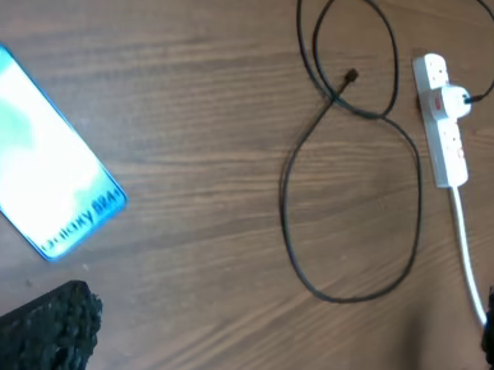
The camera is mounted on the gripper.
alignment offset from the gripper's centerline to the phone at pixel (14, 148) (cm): left by 21.1 and down by 5.9
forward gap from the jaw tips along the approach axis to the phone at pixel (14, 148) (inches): 8.2
